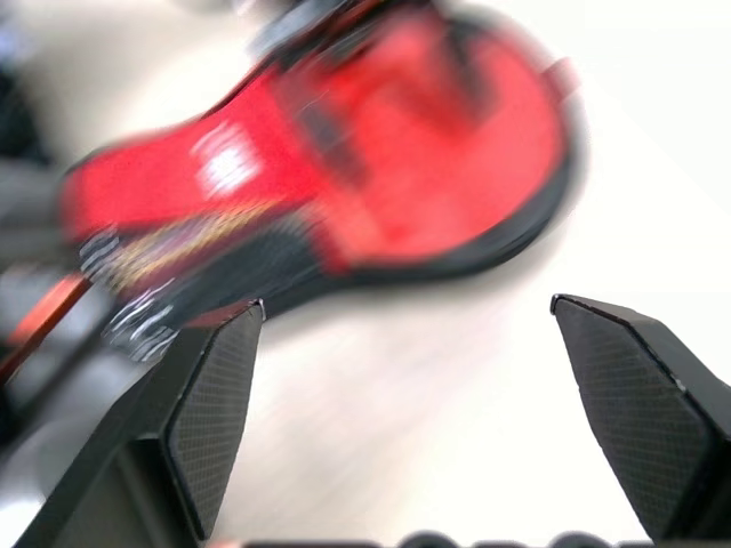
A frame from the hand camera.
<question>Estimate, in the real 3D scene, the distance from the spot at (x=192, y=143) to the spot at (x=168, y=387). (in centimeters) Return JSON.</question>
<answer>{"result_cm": 20.7}</answer>
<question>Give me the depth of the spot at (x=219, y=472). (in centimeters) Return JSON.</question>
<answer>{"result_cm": 7.6}</answer>
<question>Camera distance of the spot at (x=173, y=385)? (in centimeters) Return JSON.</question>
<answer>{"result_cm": 6.6}</answer>
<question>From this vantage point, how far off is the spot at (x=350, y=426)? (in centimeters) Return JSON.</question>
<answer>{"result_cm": 21.7}</answer>
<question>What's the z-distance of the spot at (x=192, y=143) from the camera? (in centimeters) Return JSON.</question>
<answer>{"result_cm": 24.2}</answer>
